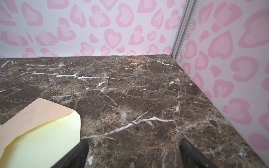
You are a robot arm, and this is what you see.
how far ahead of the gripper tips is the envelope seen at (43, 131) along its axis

I'd say 2.3 in.

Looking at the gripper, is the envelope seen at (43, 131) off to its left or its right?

My answer: left.

